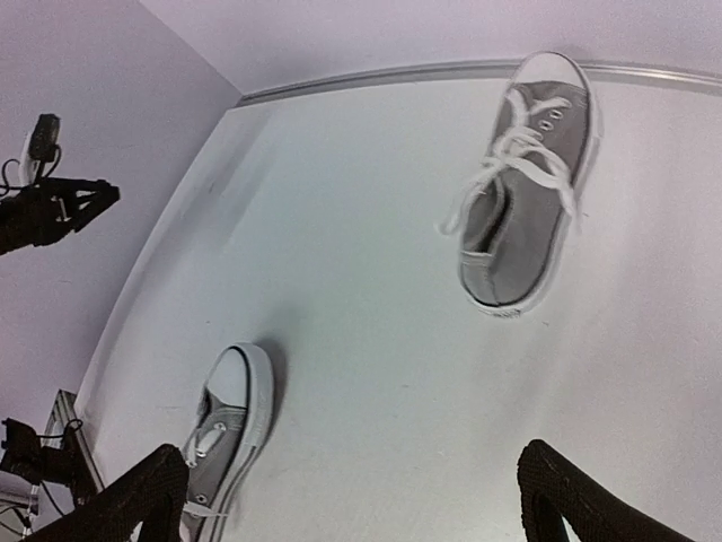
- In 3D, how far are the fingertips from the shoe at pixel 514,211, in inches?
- ~7.7 in
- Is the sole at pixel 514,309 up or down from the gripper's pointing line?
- down
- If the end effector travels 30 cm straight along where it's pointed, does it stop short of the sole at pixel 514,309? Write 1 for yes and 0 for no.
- 0
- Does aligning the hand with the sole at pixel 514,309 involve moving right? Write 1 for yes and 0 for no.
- 1
